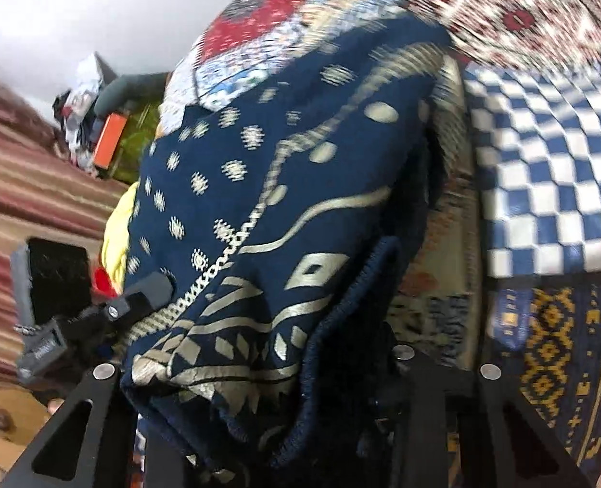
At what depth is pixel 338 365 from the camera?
0.086 meters

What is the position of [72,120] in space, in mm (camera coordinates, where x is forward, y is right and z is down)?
(1170, -1262, -661)

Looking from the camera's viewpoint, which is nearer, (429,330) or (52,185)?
(429,330)

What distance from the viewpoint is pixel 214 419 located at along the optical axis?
2.47 inches

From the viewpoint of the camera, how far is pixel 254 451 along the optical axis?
65 mm

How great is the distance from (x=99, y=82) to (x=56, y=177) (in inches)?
25.27

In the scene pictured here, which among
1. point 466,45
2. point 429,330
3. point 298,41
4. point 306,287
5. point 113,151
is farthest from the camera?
point 113,151

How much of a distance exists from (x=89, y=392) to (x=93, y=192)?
6.109ft

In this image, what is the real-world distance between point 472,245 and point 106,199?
1879mm

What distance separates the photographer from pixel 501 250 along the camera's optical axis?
0.116 metres

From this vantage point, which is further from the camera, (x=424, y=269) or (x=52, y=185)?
(x=52, y=185)

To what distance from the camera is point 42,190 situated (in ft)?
4.097

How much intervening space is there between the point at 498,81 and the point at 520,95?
22 millimetres

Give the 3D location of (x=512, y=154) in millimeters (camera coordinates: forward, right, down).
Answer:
(120, 112, -44)

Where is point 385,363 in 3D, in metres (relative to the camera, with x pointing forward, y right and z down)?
(0.085, 0.027, 0.038)

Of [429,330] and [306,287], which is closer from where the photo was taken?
[306,287]

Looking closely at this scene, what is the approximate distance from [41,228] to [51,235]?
0.281 feet

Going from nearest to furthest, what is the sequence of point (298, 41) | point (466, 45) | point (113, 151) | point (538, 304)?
point (538, 304), point (466, 45), point (298, 41), point (113, 151)

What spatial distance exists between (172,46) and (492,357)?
1.633 metres

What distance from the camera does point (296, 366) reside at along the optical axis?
7.7cm

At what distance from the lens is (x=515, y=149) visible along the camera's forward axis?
4.73 inches

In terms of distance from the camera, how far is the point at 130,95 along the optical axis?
1.192m

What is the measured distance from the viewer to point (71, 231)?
4.556 feet
